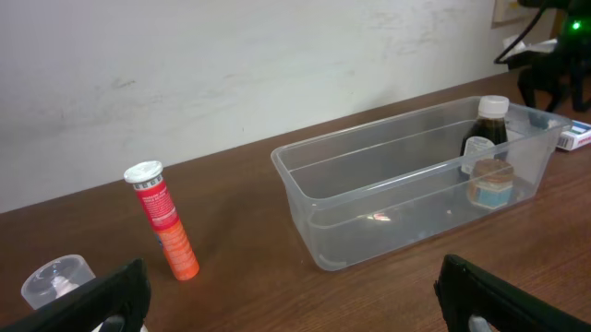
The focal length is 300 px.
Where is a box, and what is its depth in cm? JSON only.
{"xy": [370, 195], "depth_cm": 27.4}
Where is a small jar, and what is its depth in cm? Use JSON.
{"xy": [491, 178], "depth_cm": 32.9}
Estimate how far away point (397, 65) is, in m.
0.729
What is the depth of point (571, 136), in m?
0.444
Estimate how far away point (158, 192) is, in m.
0.279
